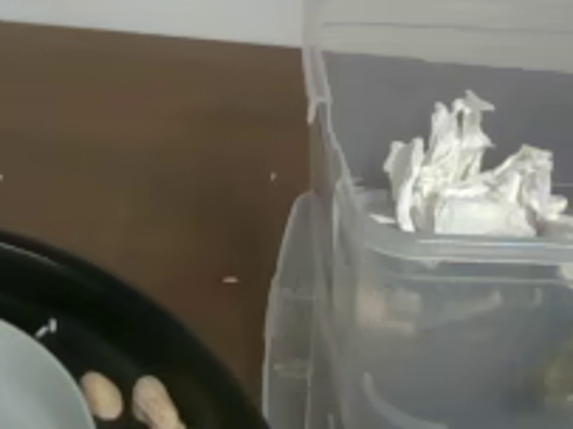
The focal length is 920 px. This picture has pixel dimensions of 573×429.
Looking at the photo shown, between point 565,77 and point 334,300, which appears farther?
point 565,77

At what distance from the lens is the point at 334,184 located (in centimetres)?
28.0

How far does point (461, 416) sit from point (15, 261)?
0.625 ft

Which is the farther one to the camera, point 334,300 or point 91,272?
point 91,272

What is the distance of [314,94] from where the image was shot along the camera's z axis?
12.96 inches

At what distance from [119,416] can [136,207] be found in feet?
0.47

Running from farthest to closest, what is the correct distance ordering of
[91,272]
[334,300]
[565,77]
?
[565,77]
[91,272]
[334,300]

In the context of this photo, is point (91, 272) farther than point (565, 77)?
No

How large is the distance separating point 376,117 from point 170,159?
0.12 metres

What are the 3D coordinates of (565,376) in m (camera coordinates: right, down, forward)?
(0.093, 0.053, 0.306)

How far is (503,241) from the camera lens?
0.850ft

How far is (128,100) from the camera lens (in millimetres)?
539

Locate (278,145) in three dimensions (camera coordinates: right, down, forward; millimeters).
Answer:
(-4, -39, 506)

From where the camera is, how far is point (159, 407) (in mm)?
328

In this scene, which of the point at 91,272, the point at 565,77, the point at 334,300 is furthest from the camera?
the point at 565,77

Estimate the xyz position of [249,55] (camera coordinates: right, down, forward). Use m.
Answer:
(-0.024, -0.107, 0.607)

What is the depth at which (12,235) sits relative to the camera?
39.1 cm

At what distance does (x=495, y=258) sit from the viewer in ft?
0.84

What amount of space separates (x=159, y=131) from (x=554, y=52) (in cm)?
21.8

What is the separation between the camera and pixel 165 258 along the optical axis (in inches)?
16.34

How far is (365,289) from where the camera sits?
0.28 meters

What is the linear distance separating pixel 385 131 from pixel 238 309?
4.41 inches

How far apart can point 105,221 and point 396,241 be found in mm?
211
